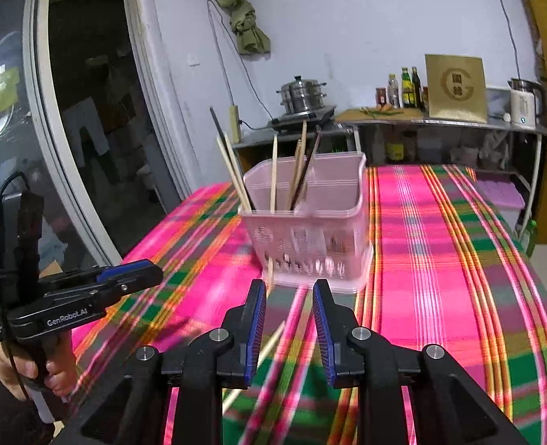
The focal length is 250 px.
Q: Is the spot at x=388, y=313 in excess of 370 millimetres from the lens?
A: no
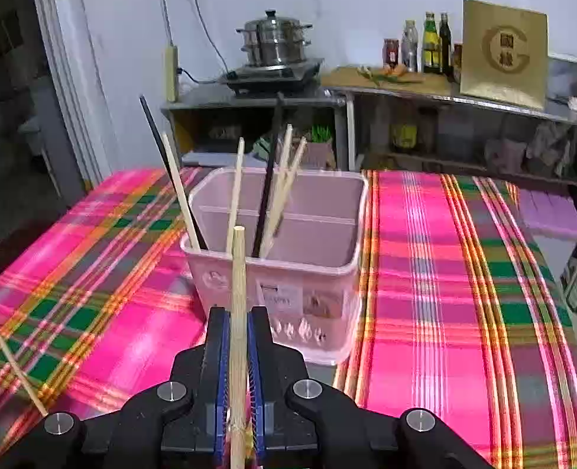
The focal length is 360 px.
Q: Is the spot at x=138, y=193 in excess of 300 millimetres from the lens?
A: yes
